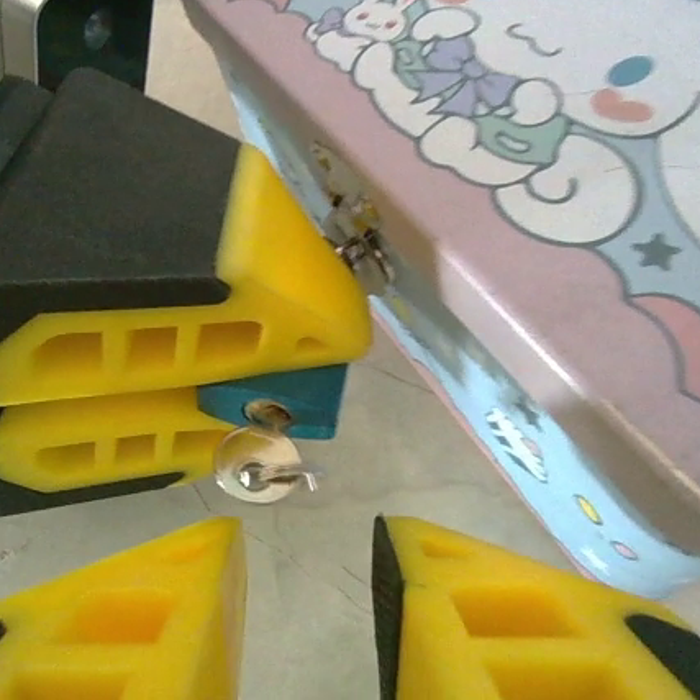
Prompt: If this photo were flipped top-to-bottom, on which side would the light-blue cartoon tin at (x=571, y=159) appear, left or right?
Response: right

Prompt: Would the part of the light-blue cartoon tin at (x=571, y=159) be in the half of this photo touching the neighbouring image if the neighbour went on the left?
Response: no

